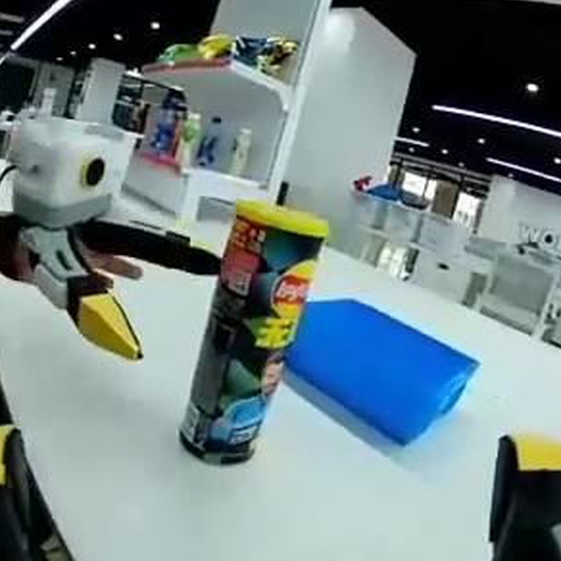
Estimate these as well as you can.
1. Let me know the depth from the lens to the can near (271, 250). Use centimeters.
25.3 centimeters
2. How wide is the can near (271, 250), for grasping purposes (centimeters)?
5.7 centimeters
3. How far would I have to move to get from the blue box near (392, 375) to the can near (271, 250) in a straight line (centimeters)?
23.2 centimeters
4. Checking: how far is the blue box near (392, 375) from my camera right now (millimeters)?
390 millimeters
